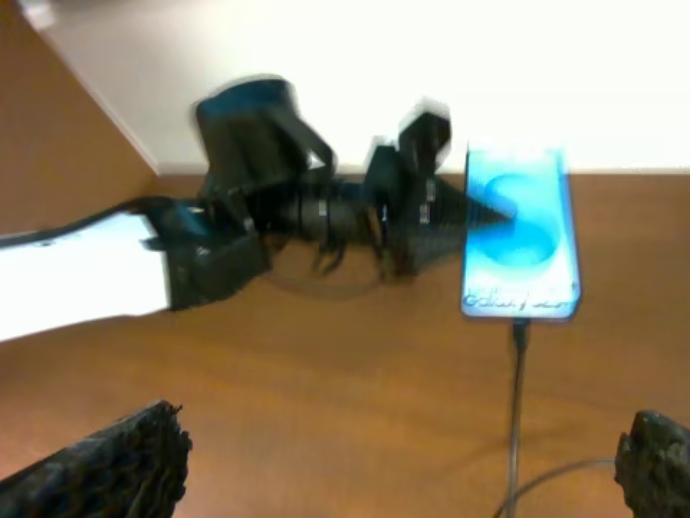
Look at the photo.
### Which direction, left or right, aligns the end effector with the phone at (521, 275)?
right

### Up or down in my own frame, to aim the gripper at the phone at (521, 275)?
down

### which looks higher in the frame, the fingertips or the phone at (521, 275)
the phone at (521, 275)

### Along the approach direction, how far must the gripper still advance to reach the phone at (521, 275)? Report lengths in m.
0.213

